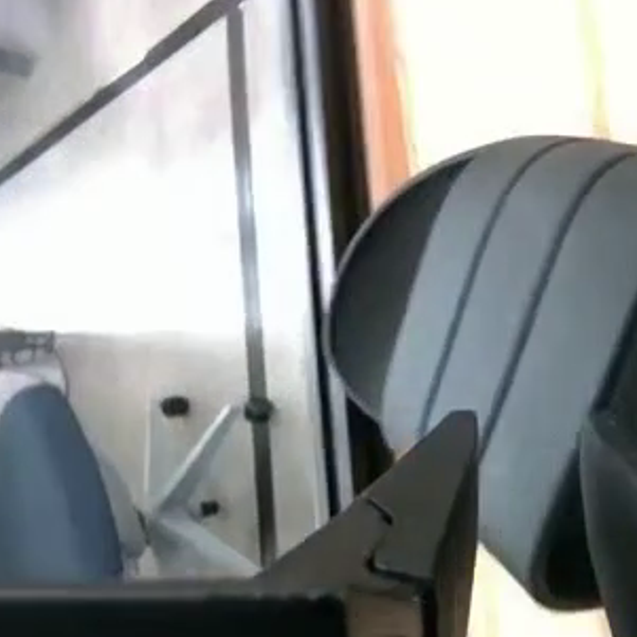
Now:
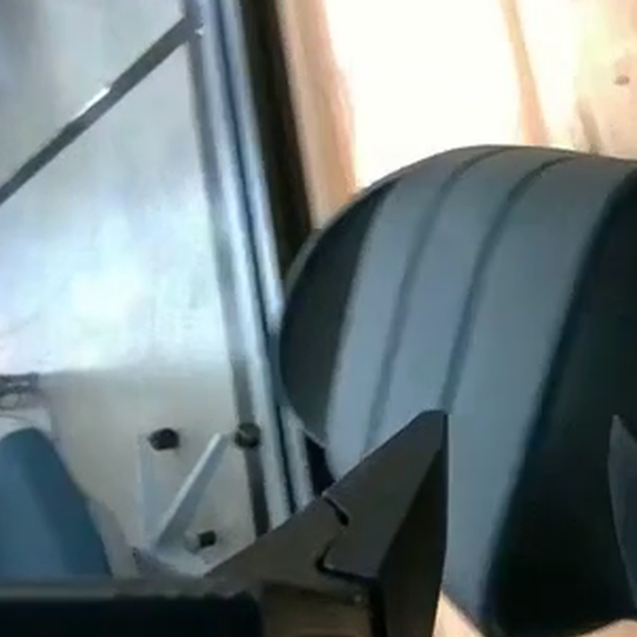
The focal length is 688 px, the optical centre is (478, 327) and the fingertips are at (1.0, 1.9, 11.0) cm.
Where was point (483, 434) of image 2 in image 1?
[544, 414]
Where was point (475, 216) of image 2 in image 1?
[549, 204]
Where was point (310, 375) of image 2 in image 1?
[366, 350]
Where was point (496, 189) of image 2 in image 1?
[570, 178]
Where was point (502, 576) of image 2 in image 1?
[553, 539]
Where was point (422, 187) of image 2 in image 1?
[494, 171]
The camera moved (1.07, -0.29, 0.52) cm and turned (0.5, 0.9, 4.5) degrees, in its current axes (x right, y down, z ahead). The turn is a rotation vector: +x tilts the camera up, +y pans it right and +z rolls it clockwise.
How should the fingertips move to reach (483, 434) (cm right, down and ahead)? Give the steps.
Same point in image 1: (544, 414)
Lens distortion: small
Corrected for the turn = (544, 414) rotated by (-0.5, -0.9, -4.5) degrees = (540, 415)
Shift in x = 540 - 483 = 57 px
Pixels from centre = 540 - 478 = 62 px
Depth = (focal length * move right - pixels from centre * move ahead) / shift = (688 * 1.07 - 62 * 0.52) / 57 = (736.16 - 32.24) / 57 = 703.92 / 57 = 12.3 cm
Right of the camera = (x - centre x) * depth / focal length = (483 - 478) * 12.3 / 688 = 0.1 cm
Down from the camera = (y - centre y) * depth / focal length = (434 - 327) * 12.3 / 688 = 1.9 cm
From the fingertips = (right, down, depth) - fingertips = (0.1, 1.9, 12.3) - (1.0, 1.9, 11.0) = (-0.9, 0.0, 1.3) cm
Between the fingers? maybe
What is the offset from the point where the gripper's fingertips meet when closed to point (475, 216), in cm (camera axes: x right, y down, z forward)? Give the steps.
Same point in image 1: (549, 204)
Lens distortion: small
Corrected for the turn = (549, 204) rotated by (-0.5, -0.9, -4.5) degrees = (528, 206)
Shift in x = 528 - 475 = 53 px
Pixels from centre = 528 - 478 = 50 px
Depth = (focal length * move right - pixels from centre * move ahead) / shift = (688 * 1.07 - 50 * 0.52) / 53 = (736.16 - 26) / 53 = 710.16 / 53 = 13.4 cm
Right of the camera = (x - centre x) * depth / focal length = (475 - 478) * 13.4 / 688 = -0.1 cm
Down from the camera = (y - centre y) * depth / focal length = (216 - 327) * 13.4 / 688 = -2.2 cm
From the fingertips = (right, down, depth) - fingertips = (-0.1, -2.2, 13.4) - (1.0, 1.9, 11.0) = (-1.1, -4.1, 2.4) cm
Between the fingers? no
